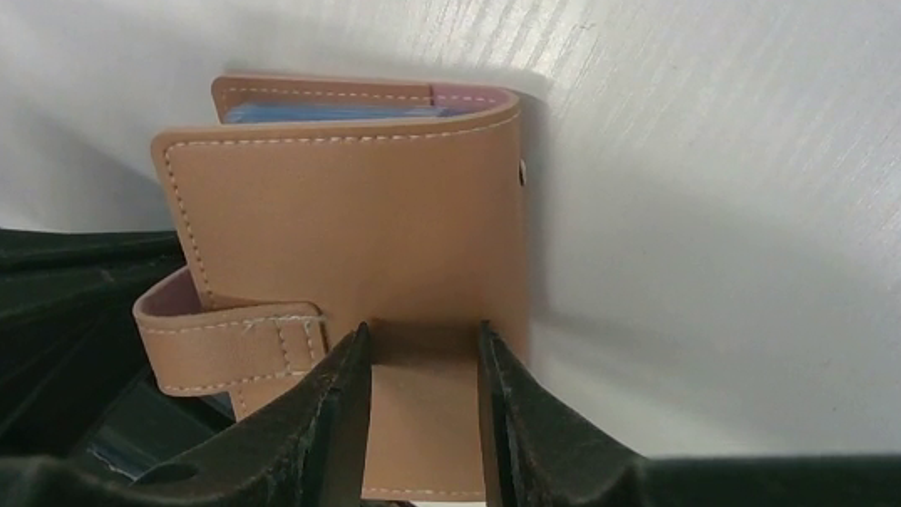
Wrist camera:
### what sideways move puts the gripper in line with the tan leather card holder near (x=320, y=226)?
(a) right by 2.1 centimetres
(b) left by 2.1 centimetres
b

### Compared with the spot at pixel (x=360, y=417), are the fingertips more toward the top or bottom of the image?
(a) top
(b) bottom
a

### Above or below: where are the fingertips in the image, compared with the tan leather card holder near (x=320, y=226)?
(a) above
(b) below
b

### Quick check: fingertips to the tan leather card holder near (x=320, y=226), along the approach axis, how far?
1.3 centimetres.

